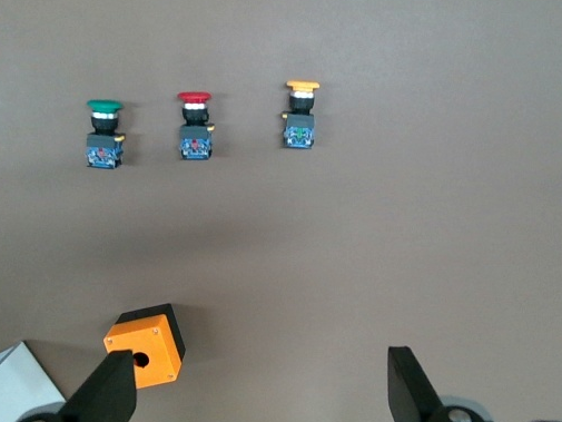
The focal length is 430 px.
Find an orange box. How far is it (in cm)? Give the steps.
Position in the image: (147, 331)
Endpoints: (136, 311), (154, 385)
Span in pixels = √((154 - 136)² + (385 - 311)²) = 76 px
True span ≈ 9.6 cm
Depth = focal length · true span / span in pixels = 430 · 9.6 / 76 = 54.3 cm
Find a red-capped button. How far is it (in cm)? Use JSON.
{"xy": [194, 97], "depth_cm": 49.1}
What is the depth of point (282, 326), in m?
0.596
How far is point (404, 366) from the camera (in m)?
0.132
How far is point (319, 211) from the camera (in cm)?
55.9
